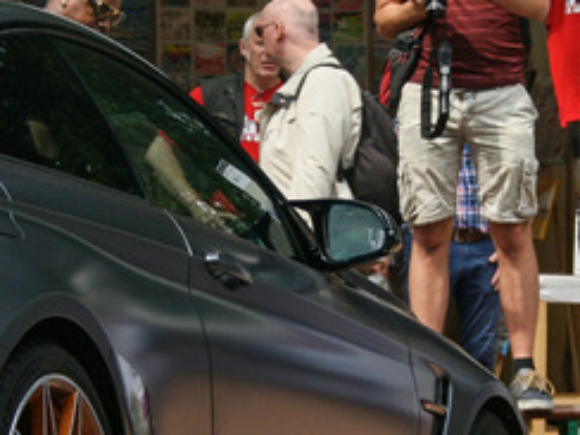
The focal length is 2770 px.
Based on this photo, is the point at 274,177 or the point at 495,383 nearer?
the point at 495,383

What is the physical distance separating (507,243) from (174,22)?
3709 mm

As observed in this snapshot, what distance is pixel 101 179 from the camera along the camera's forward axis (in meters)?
5.87

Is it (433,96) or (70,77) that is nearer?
(70,77)

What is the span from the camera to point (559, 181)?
13.9m

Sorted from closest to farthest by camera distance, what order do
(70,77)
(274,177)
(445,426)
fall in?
(70,77) < (445,426) < (274,177)

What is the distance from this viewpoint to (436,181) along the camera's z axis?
1054cm

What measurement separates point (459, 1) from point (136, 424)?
5.14m

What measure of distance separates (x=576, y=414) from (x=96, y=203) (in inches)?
205

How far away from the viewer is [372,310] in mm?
7098

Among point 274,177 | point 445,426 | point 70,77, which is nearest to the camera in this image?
point 70,77

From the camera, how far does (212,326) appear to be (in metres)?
5.99

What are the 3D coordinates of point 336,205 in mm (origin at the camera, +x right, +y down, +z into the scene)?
(118, -30, 7126)

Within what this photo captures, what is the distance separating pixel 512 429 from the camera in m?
7.87

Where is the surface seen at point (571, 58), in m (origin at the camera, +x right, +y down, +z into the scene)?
(1.27, -0.72, 12.72)

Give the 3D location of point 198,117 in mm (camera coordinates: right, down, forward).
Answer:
(-222, -242, 6736)

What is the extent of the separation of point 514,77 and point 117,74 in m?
4.43

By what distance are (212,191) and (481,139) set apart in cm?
413

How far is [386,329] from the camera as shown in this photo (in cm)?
706

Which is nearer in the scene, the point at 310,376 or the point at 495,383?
the point at 310,376

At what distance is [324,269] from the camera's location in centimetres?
698

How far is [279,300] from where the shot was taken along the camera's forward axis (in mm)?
6443

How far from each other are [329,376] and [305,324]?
0.14 m
